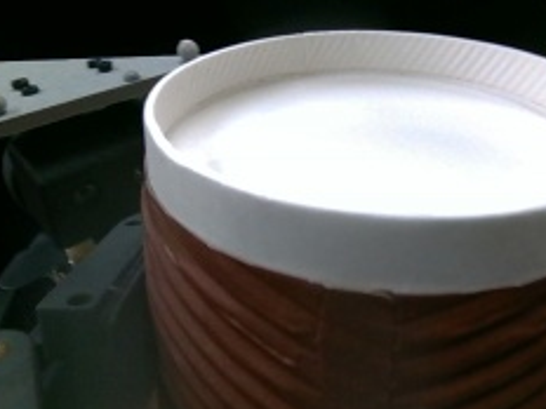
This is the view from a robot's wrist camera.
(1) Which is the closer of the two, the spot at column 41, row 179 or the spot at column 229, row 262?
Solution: the spot at column 229, row 262
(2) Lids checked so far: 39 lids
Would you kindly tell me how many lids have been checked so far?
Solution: So far, 39 lids have been checked.
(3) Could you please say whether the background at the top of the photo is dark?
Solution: Yes, it is dark.
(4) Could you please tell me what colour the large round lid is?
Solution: It is white.
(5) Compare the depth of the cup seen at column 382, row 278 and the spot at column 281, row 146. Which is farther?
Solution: the spot at column 281, row 146
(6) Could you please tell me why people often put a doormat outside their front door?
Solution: People use a doormat to wipe dirt off their shoes before going inside.
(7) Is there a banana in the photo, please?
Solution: No, there is no banana in view.
